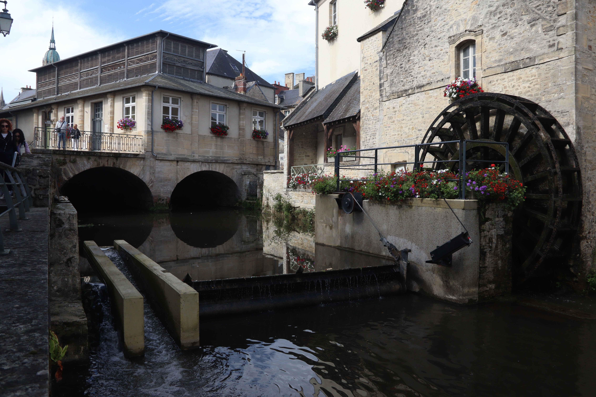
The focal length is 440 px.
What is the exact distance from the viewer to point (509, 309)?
607 centimetres

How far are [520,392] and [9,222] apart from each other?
15.6 ft

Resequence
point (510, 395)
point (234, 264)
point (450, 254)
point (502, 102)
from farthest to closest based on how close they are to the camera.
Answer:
point (234, 264) → point (502, 102) → point (450, 254) → point (510, 395)

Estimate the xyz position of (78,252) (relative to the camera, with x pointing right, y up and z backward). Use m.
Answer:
(-3.76, -0.93, -7.47)

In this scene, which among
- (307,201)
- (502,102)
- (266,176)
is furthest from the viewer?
(266,176)

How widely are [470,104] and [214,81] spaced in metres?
26.9

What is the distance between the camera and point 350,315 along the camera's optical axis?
574cm

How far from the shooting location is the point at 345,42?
57.0ft

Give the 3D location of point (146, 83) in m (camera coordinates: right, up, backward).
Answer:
(-6.44, 4.87, -18.50)

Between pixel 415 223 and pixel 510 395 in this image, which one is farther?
pixel 415 223

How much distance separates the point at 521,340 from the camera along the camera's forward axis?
15.9 feet

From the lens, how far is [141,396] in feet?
11.5

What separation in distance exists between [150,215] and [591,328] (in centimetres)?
1606

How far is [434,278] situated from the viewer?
664 cm

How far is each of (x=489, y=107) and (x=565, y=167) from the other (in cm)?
176

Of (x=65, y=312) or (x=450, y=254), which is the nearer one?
(x=65, y=312)

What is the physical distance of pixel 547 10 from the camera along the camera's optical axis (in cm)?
759

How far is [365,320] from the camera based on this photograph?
5531mm

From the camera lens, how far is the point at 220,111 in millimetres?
21531

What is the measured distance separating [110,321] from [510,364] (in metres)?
4.37

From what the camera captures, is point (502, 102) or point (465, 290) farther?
point (502, 102)

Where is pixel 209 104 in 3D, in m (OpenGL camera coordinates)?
(-4.28, 4.53, -21.02)

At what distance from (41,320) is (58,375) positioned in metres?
2.25
